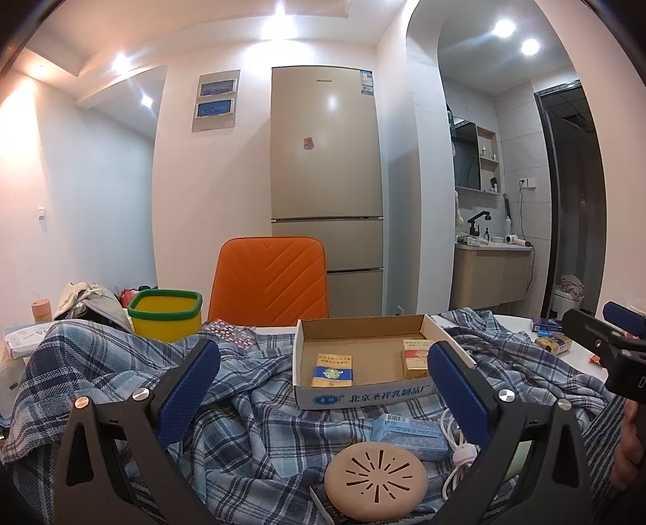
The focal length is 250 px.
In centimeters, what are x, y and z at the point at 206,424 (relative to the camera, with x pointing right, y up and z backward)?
(-12.4, -16.5, -20.7)

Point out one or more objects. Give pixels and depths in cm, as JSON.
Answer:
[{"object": "round beige slotted disc", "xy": [376, 479], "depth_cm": 13.6}, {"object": "blue-and-yellow cigarette pack", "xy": [332, 370], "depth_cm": 31.4}, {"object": "tall beige refrigerator", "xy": [325, 182], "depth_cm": 106.7}, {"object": "orange chair", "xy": [271, 279], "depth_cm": 70.9}, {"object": "pale blue tissue packet", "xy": [408, 438], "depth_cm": 18.3}]

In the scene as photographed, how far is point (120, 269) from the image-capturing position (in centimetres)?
234.5

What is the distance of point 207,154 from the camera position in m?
1.417

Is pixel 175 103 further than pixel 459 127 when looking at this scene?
No

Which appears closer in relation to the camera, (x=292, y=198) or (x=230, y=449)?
(x=230, y=449)

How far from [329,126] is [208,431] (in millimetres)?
1180

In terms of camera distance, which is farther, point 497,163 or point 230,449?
point 497,163

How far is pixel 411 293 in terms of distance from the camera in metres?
1.386

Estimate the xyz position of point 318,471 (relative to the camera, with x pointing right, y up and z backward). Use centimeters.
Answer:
(-0.3, -18.0, -16.7)

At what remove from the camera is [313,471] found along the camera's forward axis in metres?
0.165

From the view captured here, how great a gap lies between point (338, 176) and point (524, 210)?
5.584ft

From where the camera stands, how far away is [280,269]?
2.316 ft

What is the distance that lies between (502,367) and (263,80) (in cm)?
197.0

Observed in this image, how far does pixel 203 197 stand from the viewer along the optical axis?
1.471 metres

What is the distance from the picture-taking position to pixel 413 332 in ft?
1.453

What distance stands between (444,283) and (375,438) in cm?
131.5

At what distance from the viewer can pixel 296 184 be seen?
1053mm
